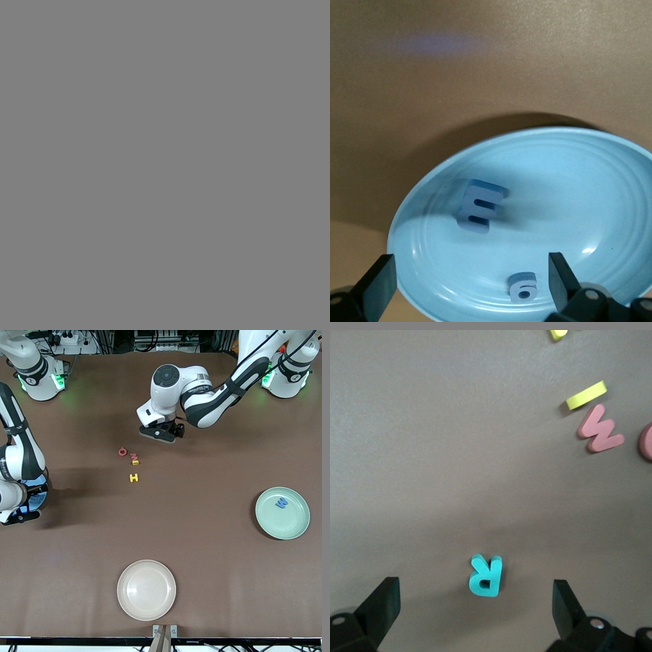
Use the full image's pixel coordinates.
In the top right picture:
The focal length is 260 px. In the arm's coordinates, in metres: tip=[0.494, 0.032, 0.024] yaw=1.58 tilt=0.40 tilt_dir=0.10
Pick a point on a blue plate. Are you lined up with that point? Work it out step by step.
Blue plate: at (623, 201)
Where the gripper would land: (472, 235)
Gap right in the picture ≈ 0.107 m
Gap up in the picture ≈ 0.017 m
Picture right, in the arm's axes = (cos(yaw), sin(yaw)) = (cos(1.58), sin(1.58)) = (-0.009, 1.000)
Picture up, in the arm's axes = (-sin(yaw), cos(yaw)) = (-1.000, -0.009)
Move = gap right × picture right + gap up × picture up = 0.107 × (-0.009, 1.000) + 0.017 × (-1.000, -0.009) = (-0.018, 0.107) m
Target = tip + move = (0.494, 0.032) + (-0.018, 0.107) = (0.476, 0.139) m
Distance to move = √((-0.018)² + 0.107²) = 0.109 m
Lined up (within 0.02 m)? 0.109 ≥ 0.02, so no
